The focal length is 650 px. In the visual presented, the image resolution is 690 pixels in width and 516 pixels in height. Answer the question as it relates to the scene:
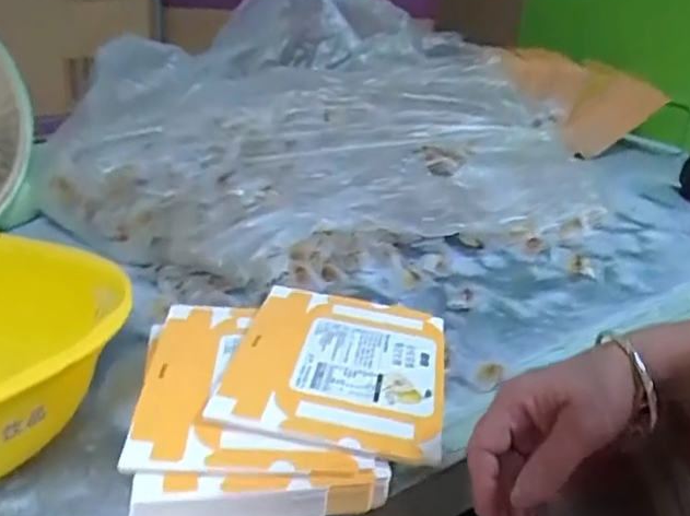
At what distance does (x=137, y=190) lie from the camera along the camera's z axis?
578 mm

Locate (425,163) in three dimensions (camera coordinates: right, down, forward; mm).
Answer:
(89, -104, 717)

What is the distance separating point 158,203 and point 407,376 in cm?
27.9

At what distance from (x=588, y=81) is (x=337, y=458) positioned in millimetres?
757

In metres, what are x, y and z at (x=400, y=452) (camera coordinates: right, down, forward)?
(0.031, 0.110, 0.373)

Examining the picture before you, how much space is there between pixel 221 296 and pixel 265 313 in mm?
84

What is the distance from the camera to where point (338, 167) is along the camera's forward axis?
620 millimetres

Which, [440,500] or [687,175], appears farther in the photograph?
[687,175]

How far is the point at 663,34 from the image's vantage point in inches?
43.56

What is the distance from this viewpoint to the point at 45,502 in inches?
14.13

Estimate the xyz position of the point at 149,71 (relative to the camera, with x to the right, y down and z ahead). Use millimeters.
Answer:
(-186, -177, 607)

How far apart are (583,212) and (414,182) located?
23.5 cm

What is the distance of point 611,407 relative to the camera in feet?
1.121

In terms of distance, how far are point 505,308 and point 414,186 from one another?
14.1 centimetres

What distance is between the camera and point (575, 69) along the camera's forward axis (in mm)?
913

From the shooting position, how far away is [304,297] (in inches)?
20.26

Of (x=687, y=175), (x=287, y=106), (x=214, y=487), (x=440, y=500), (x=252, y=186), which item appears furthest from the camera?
(x=687, y=175)

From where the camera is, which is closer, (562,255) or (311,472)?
(311,472)

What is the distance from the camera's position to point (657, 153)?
1.015m

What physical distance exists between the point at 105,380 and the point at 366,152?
0.352 metres

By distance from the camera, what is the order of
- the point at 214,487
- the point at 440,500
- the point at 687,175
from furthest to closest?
the point at 687,175 → the point at 440,500 → the point at 214,487

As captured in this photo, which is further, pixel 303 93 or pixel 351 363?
pixel 303 93

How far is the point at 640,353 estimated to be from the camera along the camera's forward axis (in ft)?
1.171
